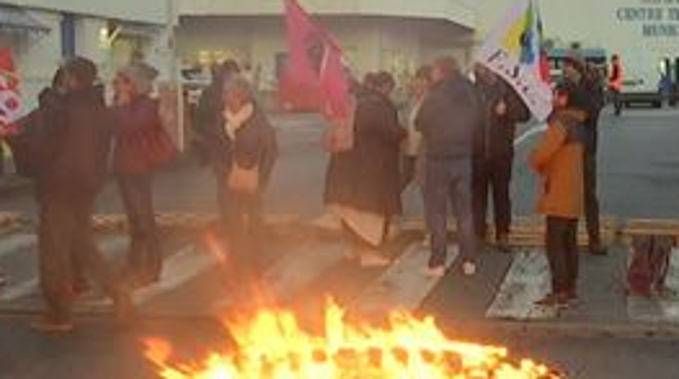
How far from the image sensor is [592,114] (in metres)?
11.4

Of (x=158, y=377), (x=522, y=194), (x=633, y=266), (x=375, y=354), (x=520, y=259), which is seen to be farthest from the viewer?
(x=522, y=194)

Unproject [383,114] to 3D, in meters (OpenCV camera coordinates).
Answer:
(0.37, -0.62, 10.85)

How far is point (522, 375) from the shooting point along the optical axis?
6467 mm

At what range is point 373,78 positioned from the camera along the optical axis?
11.0m

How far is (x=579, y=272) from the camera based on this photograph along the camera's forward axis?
11.0 metres

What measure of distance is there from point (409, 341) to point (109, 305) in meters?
4.14

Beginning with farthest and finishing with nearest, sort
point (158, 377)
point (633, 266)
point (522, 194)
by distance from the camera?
point (522, 194) > point (633, 266) > point (158, 377)

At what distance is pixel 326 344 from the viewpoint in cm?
647

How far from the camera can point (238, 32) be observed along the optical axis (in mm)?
68426

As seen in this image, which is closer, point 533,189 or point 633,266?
point 633,266

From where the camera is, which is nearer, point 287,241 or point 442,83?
point 442,83

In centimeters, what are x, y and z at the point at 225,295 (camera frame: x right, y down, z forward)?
(-88, 83, 1046)

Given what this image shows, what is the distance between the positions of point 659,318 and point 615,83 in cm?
2953

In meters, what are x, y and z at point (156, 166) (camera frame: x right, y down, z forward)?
(-1.44, -0.18, 10.63)

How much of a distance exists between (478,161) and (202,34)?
57.7m

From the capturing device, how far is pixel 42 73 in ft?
140

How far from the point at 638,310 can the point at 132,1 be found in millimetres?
42991

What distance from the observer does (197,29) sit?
6851 cm

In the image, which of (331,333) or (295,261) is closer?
(331,333)

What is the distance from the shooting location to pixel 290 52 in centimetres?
1062

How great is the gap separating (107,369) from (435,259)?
152 inches

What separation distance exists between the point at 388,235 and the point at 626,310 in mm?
3161
